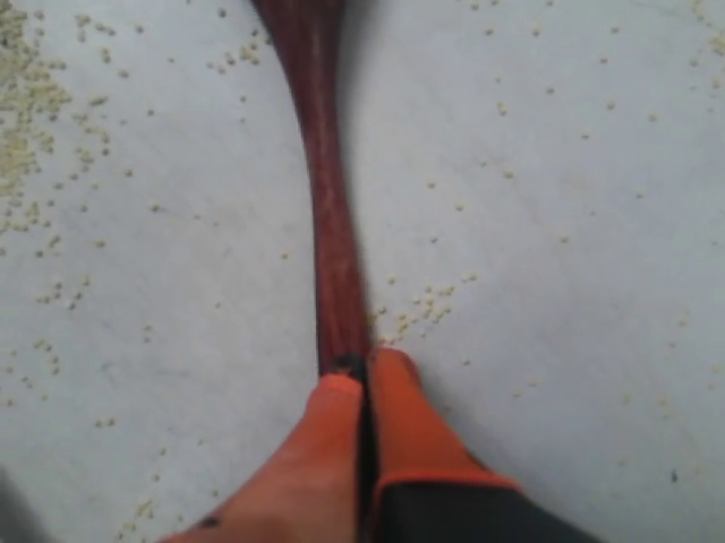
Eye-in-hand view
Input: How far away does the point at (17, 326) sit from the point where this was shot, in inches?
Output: Roughly 5.0 in from the viewpoint.
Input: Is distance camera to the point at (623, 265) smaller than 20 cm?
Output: Yes.
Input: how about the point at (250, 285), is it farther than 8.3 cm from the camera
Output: Yes.
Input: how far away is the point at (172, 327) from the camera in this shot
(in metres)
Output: Estimated at 0.129 m.
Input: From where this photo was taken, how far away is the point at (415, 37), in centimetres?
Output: About 12.7 cm.
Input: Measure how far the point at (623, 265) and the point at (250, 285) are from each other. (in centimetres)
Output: Estimated: 9.0 cm.
